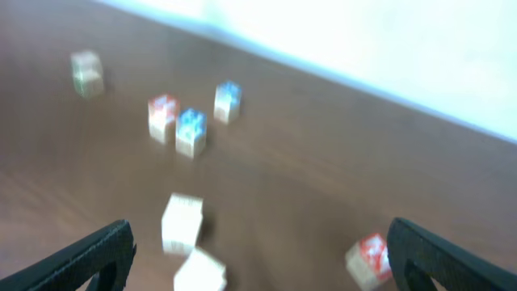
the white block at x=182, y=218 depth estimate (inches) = 9
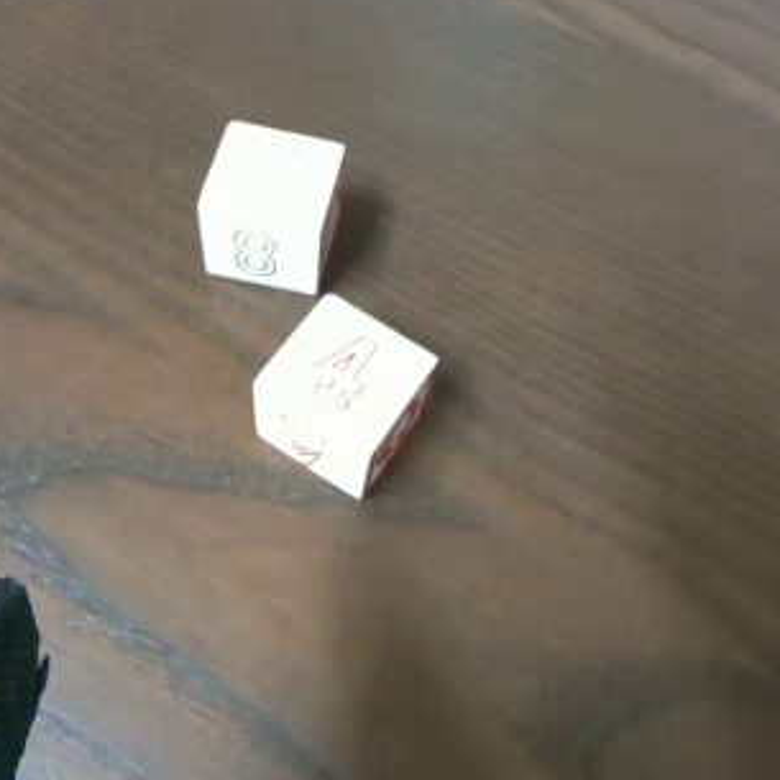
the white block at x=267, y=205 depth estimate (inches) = 8
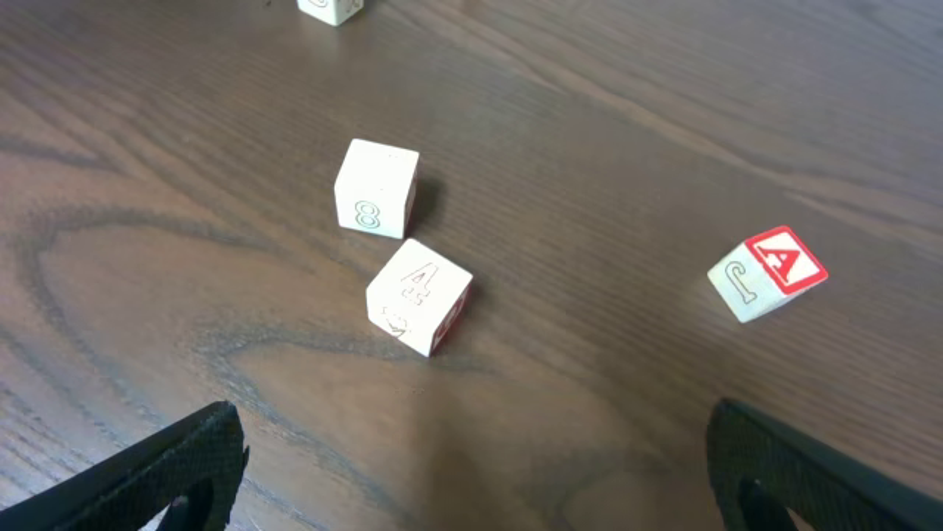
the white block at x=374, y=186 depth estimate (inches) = 8
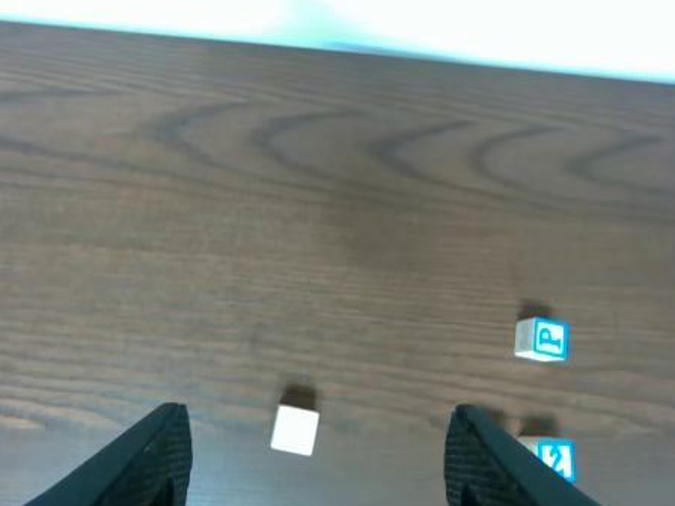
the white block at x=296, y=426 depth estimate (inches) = 14
